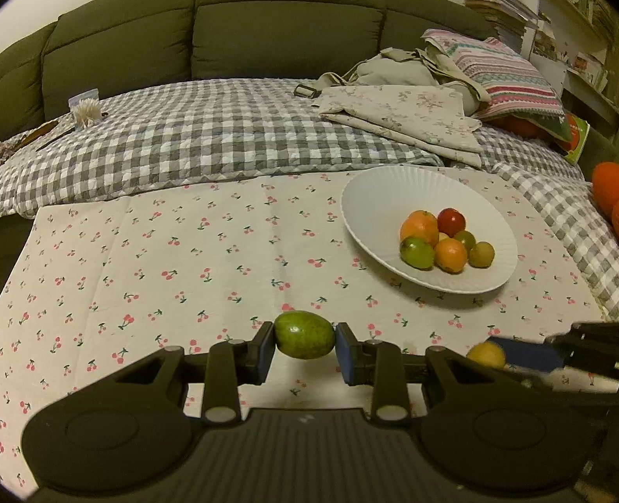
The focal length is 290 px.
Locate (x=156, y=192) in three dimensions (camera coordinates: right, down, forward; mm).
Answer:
(-213, -84, 363)

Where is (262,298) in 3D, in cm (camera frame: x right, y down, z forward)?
(-4.2, 4.1, 25.6)

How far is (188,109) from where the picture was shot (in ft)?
1.450

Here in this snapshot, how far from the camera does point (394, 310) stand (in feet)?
0.836

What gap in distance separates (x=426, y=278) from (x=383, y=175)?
16.8 cm

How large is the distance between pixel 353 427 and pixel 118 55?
1041mm

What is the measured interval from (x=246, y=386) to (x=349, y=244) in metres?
0.184

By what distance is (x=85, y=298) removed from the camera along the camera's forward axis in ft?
0.774

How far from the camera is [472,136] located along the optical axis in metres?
0.459

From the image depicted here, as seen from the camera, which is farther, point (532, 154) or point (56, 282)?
point (532, 154)

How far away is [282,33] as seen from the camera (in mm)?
676

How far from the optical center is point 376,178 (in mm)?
353

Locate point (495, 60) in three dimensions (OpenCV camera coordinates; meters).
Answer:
(0.473, -0.490, 0.506)

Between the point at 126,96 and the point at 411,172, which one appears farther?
the point at 126,96

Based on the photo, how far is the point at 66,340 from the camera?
19.8 centimetres

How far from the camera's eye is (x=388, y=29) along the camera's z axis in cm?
71.4

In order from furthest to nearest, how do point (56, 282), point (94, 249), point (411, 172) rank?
point (411, 172) > point (94, 249) > point (56, 282)

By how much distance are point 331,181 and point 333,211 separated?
2.36 inches

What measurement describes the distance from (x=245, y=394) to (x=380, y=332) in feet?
0.404

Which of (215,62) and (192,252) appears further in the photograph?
(215,62)

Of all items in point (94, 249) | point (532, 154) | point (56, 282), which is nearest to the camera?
point (56, 282)

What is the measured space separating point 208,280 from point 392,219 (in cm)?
21.7

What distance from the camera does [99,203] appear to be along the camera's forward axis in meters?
0.347
